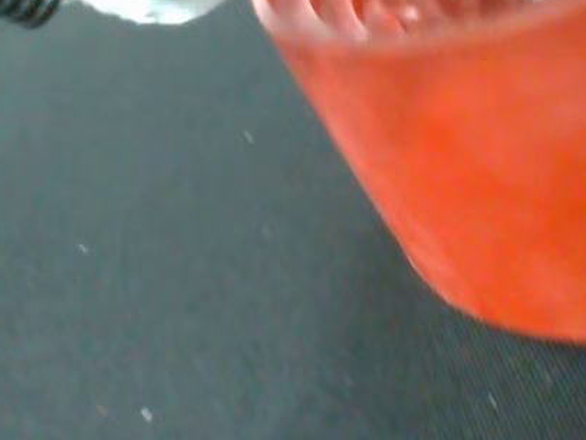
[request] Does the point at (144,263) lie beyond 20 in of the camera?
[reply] No
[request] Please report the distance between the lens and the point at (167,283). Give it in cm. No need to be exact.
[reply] 18 cm
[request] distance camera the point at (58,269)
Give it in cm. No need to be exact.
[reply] 20 cm
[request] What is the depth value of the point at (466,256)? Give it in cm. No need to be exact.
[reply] 12 cm
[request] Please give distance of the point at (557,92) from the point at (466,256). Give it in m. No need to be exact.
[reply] 0.03 m
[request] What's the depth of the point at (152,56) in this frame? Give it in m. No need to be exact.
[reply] 0.27 m
